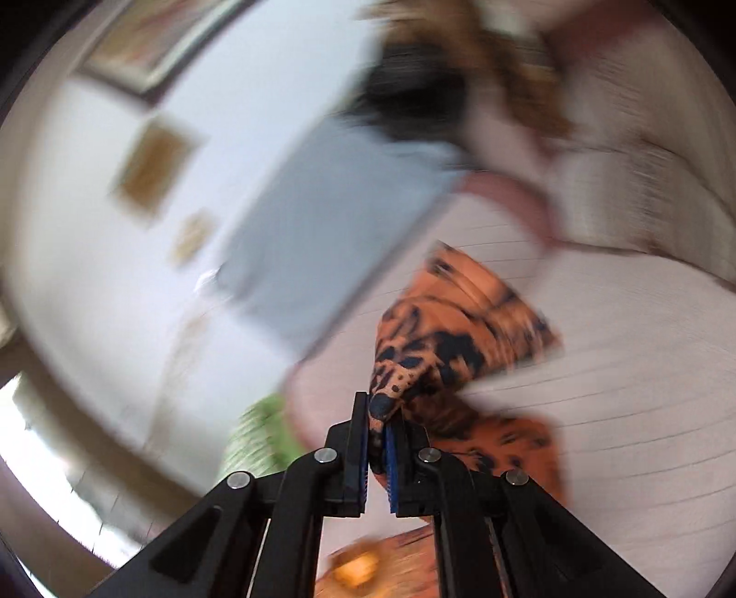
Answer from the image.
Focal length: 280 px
dist the neckline seen at (359, 566) to pixel (159, 302) (centimeters):
101.2
pixel (309, 261)/the neckline seen at (359, 566) farther from lens:
pixel (309, 261)
camera range to pixel (238, 190) (centimeters):
72.7
